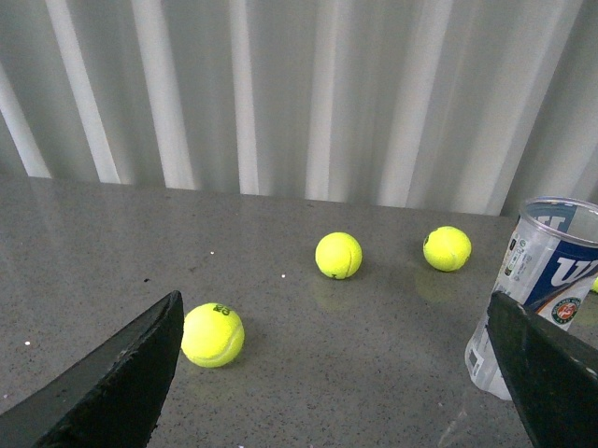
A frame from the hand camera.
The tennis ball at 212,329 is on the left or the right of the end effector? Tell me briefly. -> Left, that's it.
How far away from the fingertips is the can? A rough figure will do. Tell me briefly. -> Around 28cm to the can.
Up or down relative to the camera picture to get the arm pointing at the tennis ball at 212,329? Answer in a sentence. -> The answer is down.
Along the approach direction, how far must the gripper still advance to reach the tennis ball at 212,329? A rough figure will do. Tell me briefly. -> Approximately 20cm.
